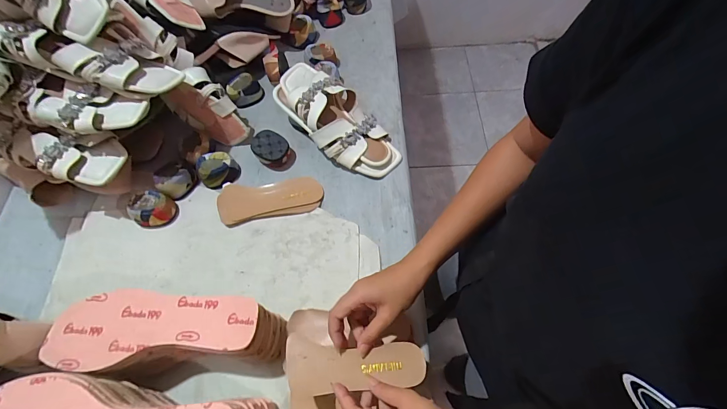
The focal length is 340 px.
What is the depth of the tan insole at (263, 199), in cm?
54.7
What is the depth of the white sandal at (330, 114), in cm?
56.9
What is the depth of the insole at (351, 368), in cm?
38.6
